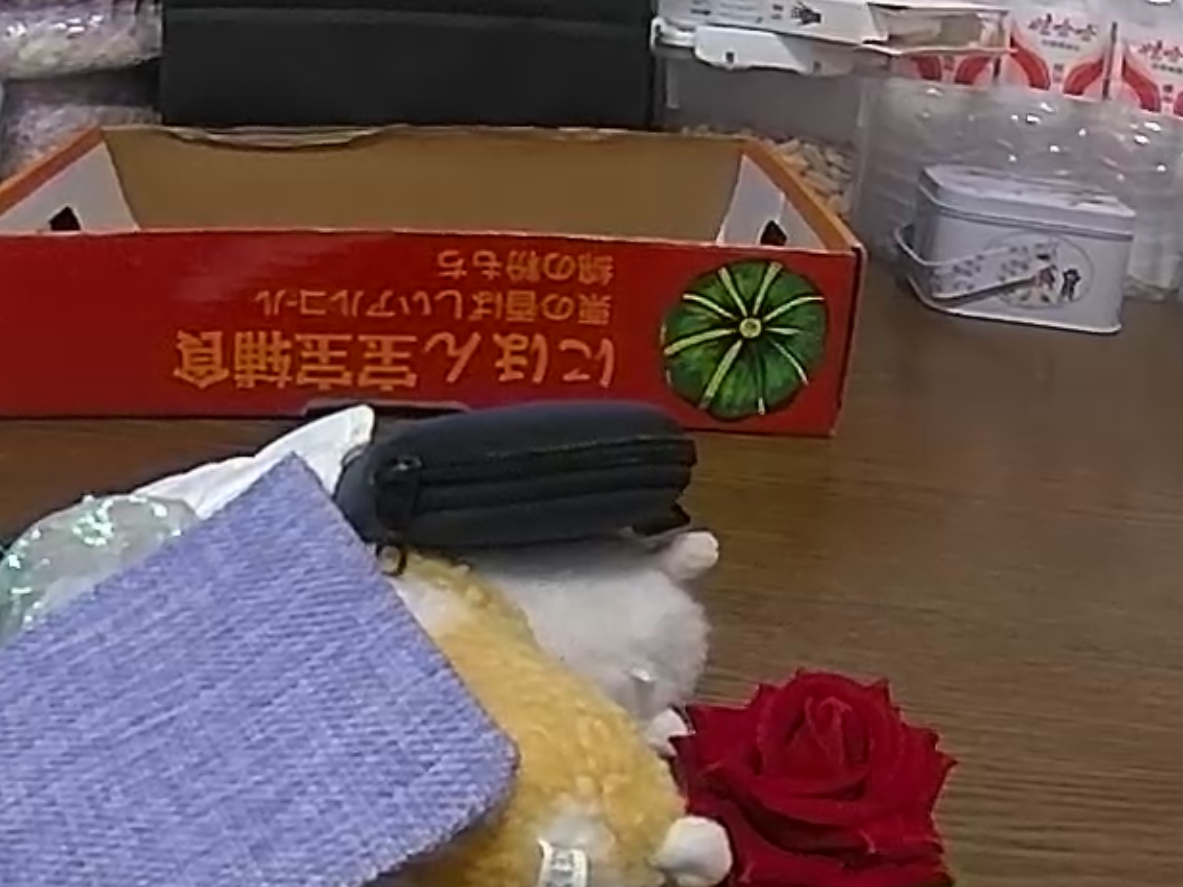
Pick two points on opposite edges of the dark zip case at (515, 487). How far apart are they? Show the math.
Physical size ≈ 3.1 cm
Opposite edges: (510, 407), (520, 556)
Apparent size = sqrt((520 - 510)^2 + (556 - 407)^2) = 149 px
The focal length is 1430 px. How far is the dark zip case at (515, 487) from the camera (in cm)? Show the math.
Depth = focal length * physical size / apparent size = 1430 * 3.1 / 149 = 29.8 cm
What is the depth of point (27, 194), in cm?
55.3
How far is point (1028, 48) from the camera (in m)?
0.664
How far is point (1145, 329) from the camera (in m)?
0.664
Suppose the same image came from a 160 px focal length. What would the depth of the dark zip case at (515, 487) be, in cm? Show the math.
Depth = focal length * physical size / apparent size = 160 * 3.1 / 149 = 3.3 cm
